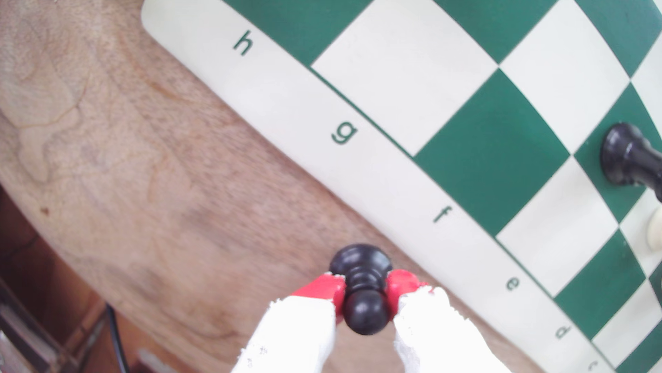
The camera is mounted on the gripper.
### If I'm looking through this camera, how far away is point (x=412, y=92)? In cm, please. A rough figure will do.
11 centimetres.

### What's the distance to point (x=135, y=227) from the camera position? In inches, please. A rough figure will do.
5 inches.

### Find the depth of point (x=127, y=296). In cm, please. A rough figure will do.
13 centimetres.

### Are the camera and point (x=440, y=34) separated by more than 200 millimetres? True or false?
False.

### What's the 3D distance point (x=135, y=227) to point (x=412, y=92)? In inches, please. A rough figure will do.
4 inches.

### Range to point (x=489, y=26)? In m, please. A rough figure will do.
0.10 metres.

